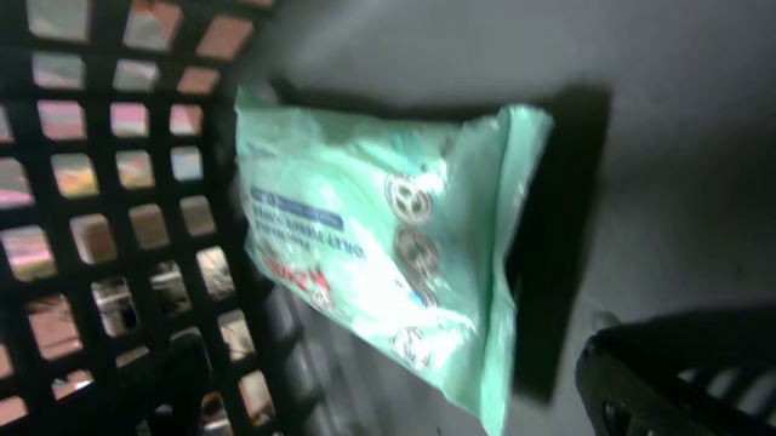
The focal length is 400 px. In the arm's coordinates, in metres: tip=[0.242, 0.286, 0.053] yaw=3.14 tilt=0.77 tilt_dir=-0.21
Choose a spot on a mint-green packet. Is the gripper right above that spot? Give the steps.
Mint-green packet: at (383, 199)
Spot straight below the gripper: (429, 329)
Gap right in the image ~ -0.014 m
Gap up in the image ~ 0.035 m
Image right, in the arm's axes = (cos(yaw), sin(yaw)) = (cos(3.14), sin(3.14)) = (-1.000, 0.002)
Image up, in the arm's axes = (-sin(yaw), cos(yaw)) = (-0.002, -1.000)
Move = gap right * image right + gap up * image up = -0.014 * (-1.000, 0.002) + 0.035 * (-0.002, -1.000) = (0.014, -0.035) m
Goal = tip + move = (0.242, 0.286) + (0.014, -0.035) = (0.256, 0.251) m
Distance to move = sqrt(0.014**2 + (-0.035)**2) = 0.038 m
Lined up (within 0.02 m)? 0.038 >= 0.02, so no
